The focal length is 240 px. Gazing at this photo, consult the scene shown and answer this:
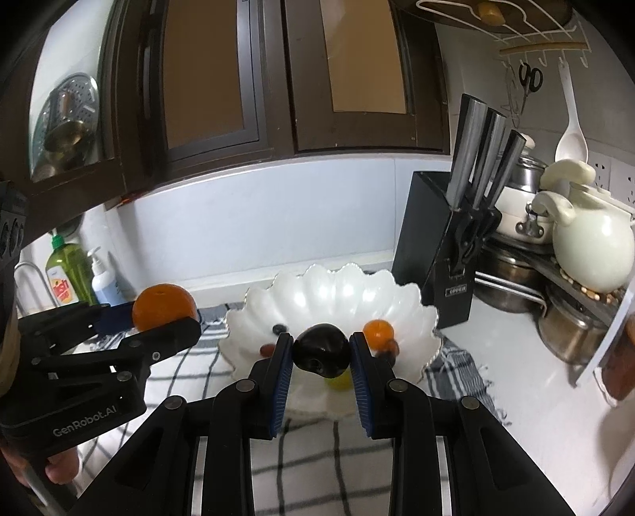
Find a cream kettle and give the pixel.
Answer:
(591, 246)

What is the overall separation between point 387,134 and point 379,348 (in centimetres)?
41.9

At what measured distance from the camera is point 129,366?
7.9 centimetres

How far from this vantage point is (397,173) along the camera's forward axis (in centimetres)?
41.9

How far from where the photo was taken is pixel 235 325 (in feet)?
1.07

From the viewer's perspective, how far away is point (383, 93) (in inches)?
16.28

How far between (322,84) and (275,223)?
29.9cm

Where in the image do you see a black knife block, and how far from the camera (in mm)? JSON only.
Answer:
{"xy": [445, 254], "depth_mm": 301}

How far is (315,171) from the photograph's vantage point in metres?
0.40

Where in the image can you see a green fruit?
(341, 382)

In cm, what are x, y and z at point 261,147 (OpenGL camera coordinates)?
(-13.4, 28.2, -48.5)

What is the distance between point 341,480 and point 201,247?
43.5 centimetres

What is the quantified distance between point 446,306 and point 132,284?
2.044 feet

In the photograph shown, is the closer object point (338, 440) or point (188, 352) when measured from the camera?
point (338, 440)

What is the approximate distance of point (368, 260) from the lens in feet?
1.60

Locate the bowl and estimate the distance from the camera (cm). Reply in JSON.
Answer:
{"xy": [341, 292], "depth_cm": 41.6}

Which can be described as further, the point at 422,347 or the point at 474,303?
the point at 474,303

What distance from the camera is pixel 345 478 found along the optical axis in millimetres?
178

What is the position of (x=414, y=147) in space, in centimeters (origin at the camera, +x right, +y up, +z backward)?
(20.6, 27.8, -46.2)

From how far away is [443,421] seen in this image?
0.06 meters

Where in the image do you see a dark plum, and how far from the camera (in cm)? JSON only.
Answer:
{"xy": [322, 350], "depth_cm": 11.0}
